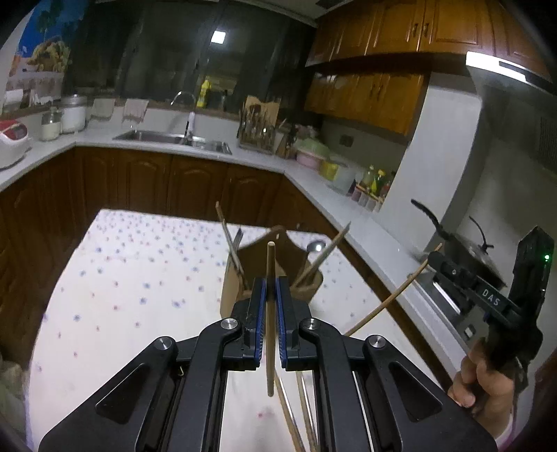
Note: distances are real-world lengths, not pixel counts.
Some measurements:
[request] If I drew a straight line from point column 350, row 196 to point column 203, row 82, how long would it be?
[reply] about 1.51 m
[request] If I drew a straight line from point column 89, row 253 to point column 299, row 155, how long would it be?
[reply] about 1.66 m
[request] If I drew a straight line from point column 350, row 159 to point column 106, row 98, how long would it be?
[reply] about 2.09 m
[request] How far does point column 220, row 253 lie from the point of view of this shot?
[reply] about 0.53 m
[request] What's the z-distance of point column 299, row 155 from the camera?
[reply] about 1.72 m
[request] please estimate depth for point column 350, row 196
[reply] about 1.26 m
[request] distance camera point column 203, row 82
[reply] about 1.47 m
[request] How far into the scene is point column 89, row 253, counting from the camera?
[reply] about 0.36 m
